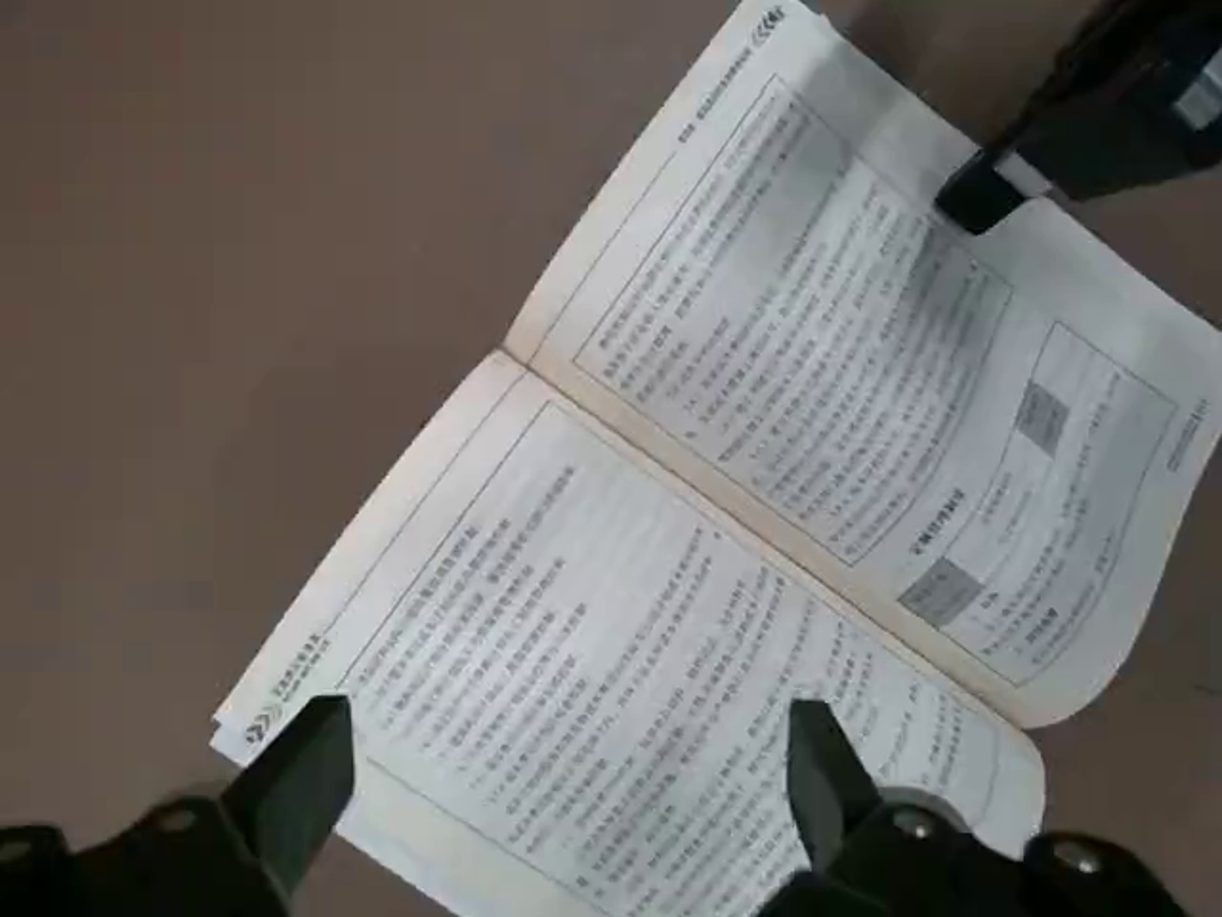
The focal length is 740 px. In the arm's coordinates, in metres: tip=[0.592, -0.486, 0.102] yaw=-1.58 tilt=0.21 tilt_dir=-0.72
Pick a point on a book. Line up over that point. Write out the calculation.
Book: at (795, 438)
Where the gripper would land: (560, 647)
Gap right in the image ~ 0.076 m
Gap up in the image ~ 0.064 m
Image right, in the arm's axes = (cos(yaw), sin(yaw)) = (cos(-1.58), sin(-1.58)) = (-0.009, -1.000)
Image up, in the arm's axes = (-sin(yaw), cos(yaw)) = (1.000, -0.009)
Move = gap right * image right + gap up * image up = 0.076 * (-0.009, -1.000) + 0.064 * (1.000, -0.009) = (0.063, -0.077) m
Goal = tip + move = (0.592, -0.486) + (0.063, -0.077) = (0.655, -0.563) m
Length of the move = sqrt(0.063**2 + (-0.077)**2) = 0.099 m
Lined up before moving (within 0.02 m)? 0.099 >= 0.02, so no
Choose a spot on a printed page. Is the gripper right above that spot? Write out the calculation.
Printed page: at (965, 425)
Where the gripper would land: (560, 647)
Gap right in the image ~ 0.138 m
Gap up in the image ~ 0.068 m
Image right, in the arm's axes = (cos(yaw), sin(yaw)) = (cos(-1.58), sin(-1.58)) = (-0.009, -1.000)
Image up, in the arm's axes = (-sin(yaw), cos(yaw)) = (1.000, -0.009)
Move = gap right * image right + gap up * image up = 0.138 * (-0.009, -1.000) + 0.068 * (1.000, -0.009) = (0.067, -0.139) m
Goal = tip + move = (0.592, -0.486) + (0.067, -0.139) = (0.659, -0.625) m
Length of the move = sqrt(0.067**2 + (-0.139)**2) = 0.154 m
Lined up (within 0.02 m)? 0.154 >= 0.02, so no
